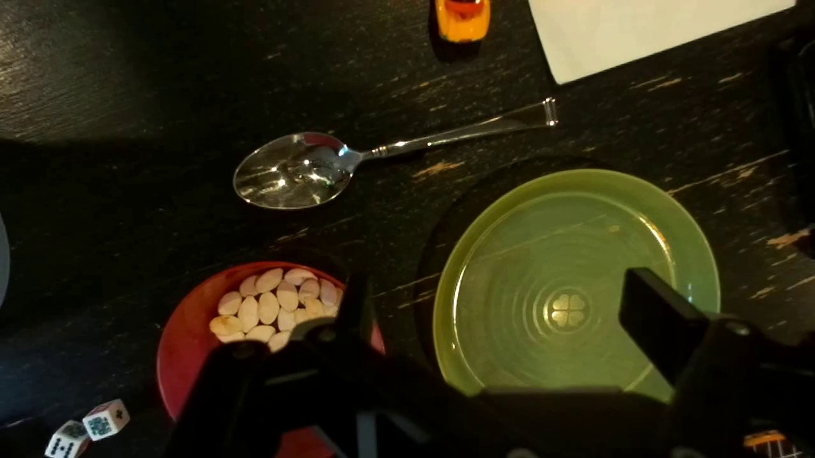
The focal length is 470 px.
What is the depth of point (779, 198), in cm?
30.9
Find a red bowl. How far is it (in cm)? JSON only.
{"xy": [184, 356], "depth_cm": 26.2}
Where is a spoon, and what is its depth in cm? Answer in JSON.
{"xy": [293, 171], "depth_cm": 25.8}
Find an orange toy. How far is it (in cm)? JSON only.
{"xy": [462, 21], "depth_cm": 25.6}
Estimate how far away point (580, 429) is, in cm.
8.6
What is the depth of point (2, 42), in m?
0.26
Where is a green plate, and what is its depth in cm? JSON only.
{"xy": [449, 306], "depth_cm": 29.7}
